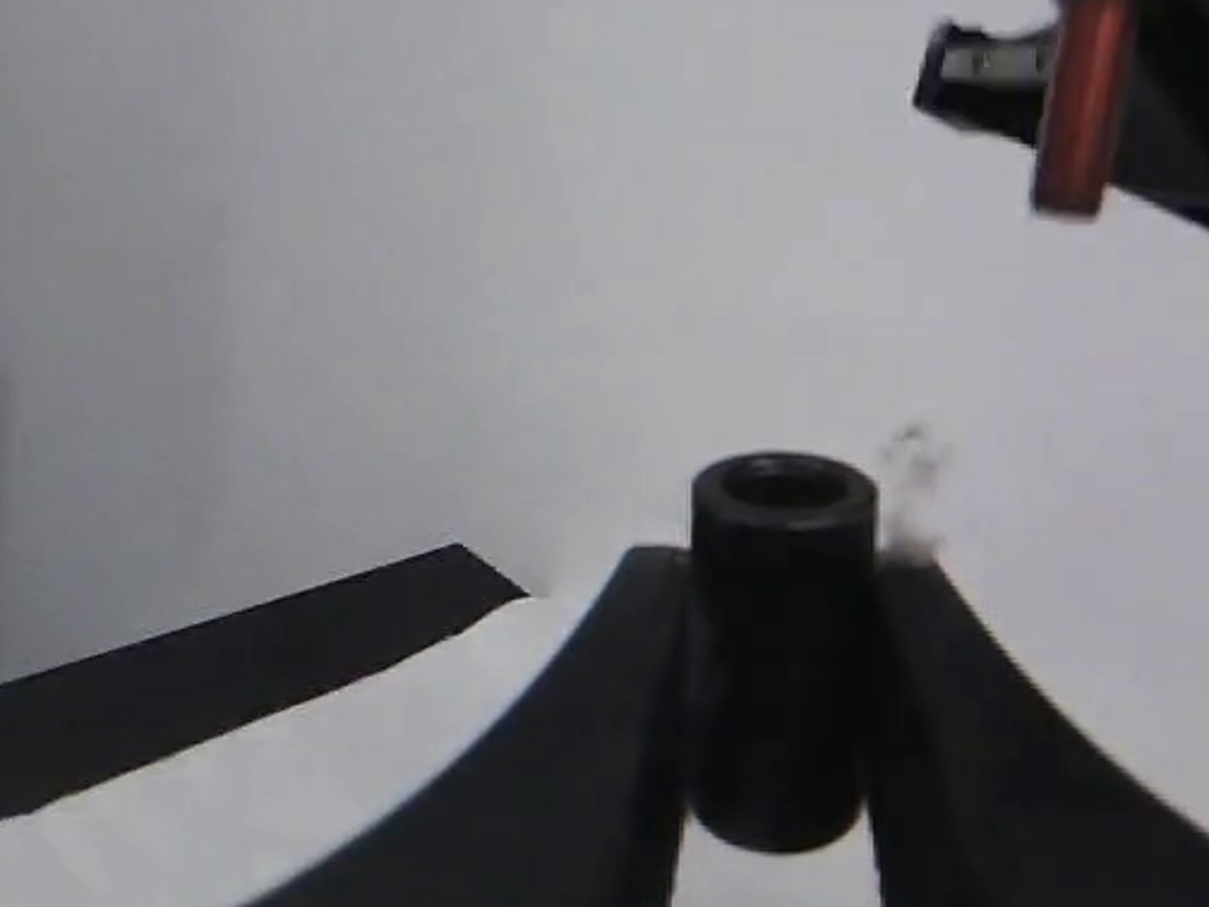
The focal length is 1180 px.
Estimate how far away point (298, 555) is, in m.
0.869
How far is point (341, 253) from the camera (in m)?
0.810
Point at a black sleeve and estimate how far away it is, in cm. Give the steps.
Position in the image: (785, 680)
Edge pixels: (785, 452), (785, 853)
Apparent size = 853 - 452 = 401 px
Actual size ~ 3.5 cm
Depth = focal length * actual size / apparent size = 1180 * 3.5 / 401 = 10.3 cm
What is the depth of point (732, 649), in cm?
10.5
